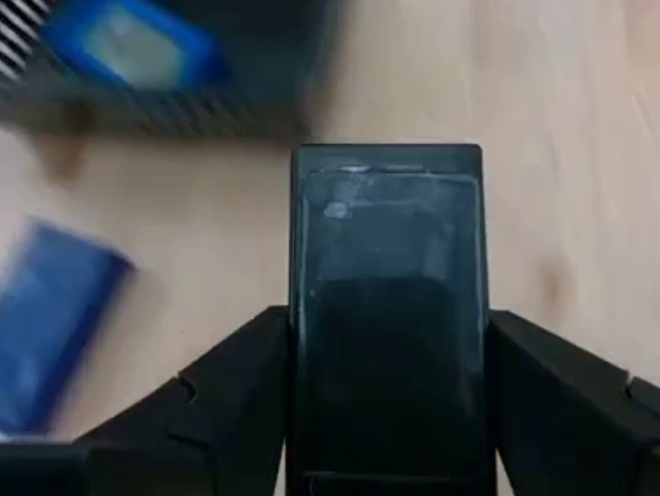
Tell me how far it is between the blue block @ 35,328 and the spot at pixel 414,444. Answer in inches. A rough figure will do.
5 inches.

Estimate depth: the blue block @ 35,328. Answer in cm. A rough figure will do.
18 centimetres.

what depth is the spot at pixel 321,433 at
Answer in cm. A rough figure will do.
9 centimetres.

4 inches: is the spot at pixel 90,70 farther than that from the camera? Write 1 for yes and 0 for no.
1

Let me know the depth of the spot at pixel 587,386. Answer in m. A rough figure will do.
0.07 metres.

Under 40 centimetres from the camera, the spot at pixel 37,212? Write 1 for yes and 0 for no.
1

